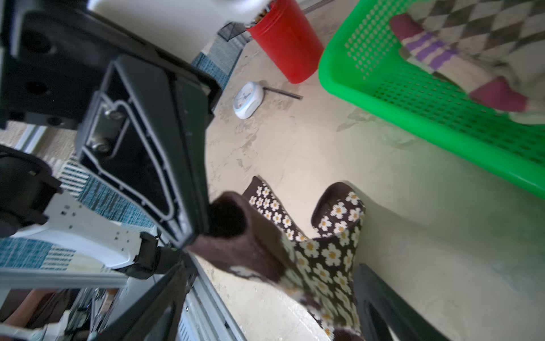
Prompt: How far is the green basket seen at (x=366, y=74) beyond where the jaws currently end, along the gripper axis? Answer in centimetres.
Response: Roughly 28.9 cm

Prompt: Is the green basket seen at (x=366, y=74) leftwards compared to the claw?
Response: No

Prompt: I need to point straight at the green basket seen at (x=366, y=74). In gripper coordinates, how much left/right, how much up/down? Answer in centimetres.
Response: Right 15.9 cm; up 7.8 cm

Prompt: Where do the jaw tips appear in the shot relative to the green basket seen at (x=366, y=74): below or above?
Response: Below

